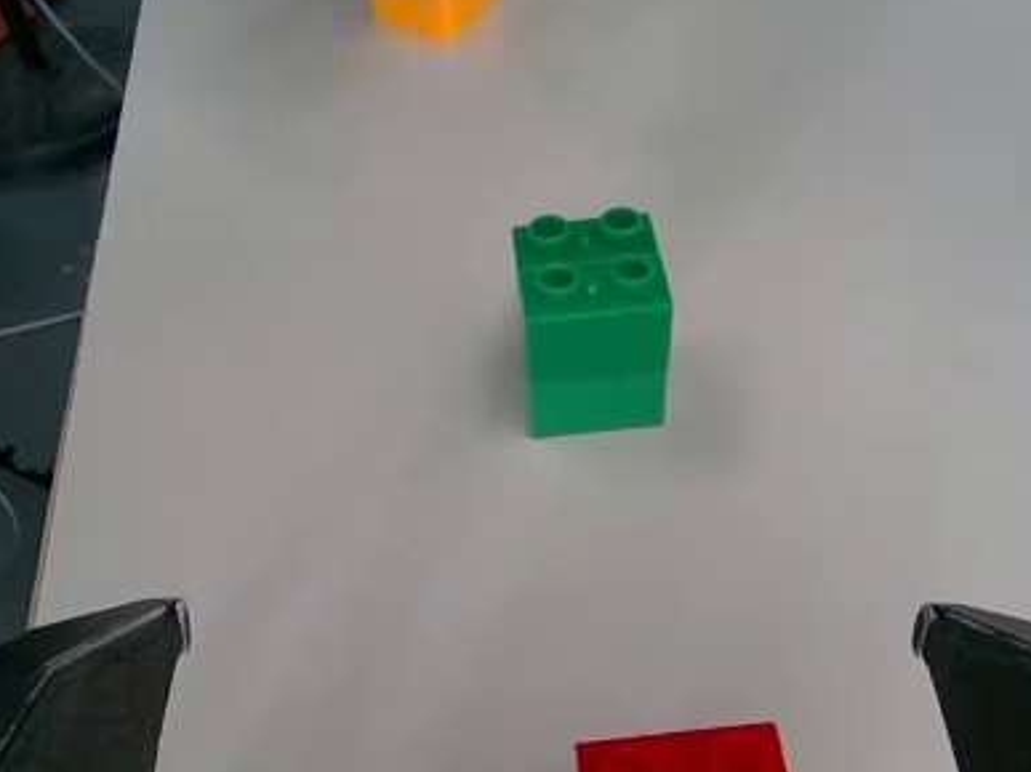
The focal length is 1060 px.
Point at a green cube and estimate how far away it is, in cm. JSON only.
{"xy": [595, 286], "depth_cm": 20.8}
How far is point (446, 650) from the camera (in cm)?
20.6
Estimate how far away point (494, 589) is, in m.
0.21
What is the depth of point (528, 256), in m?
0.21
